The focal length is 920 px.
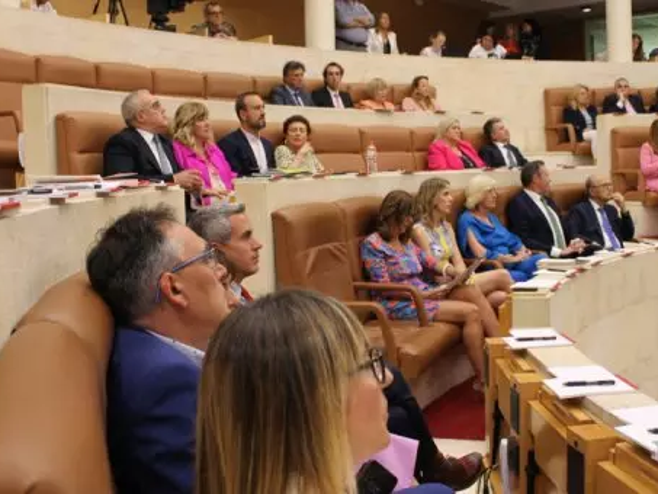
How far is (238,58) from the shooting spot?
23.6 feet

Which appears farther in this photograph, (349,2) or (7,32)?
(349,2)

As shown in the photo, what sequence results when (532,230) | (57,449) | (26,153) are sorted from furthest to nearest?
(532,230) → (26,153) → (57,449)

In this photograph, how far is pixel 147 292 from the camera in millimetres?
1481

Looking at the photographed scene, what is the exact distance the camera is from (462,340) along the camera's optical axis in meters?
3.73

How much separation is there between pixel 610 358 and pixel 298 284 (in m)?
1.43

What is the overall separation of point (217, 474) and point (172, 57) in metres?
6.09

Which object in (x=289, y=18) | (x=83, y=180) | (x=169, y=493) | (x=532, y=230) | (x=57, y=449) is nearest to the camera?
(x=57, y=449)

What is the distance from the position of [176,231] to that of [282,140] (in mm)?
3533

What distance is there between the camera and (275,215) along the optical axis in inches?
134

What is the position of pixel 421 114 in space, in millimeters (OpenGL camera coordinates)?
(659, 941, -6519)

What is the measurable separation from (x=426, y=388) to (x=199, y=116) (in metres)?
1.43

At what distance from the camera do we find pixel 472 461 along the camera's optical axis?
2.19m

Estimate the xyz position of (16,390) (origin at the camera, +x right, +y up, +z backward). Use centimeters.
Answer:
(-29, -13, -88)

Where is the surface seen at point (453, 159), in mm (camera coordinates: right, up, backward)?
(771, 542, -5669)

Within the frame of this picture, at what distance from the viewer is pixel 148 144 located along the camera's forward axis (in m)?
3.48

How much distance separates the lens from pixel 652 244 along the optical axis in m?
4.52

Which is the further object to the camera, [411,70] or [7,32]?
[411,70]

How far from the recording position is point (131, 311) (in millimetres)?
1489

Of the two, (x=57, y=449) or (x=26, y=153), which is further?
(x=26, y=153)

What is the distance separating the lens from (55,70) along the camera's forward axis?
5172 millimetres

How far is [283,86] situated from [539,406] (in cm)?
470

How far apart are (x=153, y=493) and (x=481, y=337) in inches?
106
